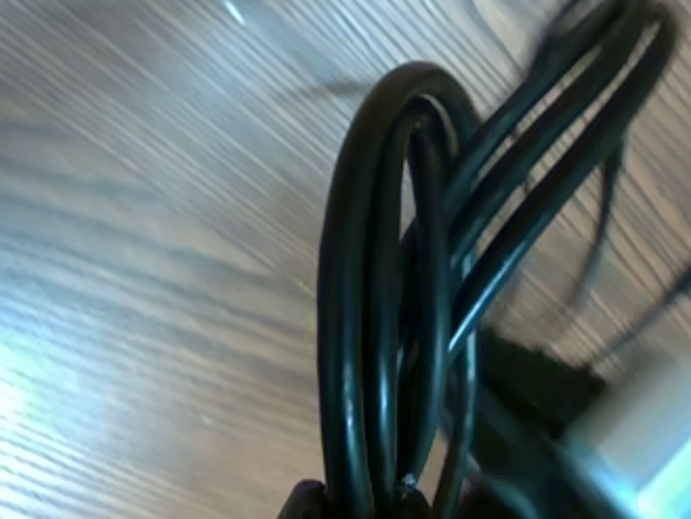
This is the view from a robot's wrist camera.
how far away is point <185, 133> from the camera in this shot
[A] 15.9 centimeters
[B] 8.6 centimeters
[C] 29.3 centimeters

C

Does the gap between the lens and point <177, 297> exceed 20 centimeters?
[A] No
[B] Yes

B

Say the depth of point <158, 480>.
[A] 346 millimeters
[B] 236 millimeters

A

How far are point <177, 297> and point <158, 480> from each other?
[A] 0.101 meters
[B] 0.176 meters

A

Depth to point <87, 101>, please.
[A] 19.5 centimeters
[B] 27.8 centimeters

B

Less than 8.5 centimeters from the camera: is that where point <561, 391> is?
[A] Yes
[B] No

B

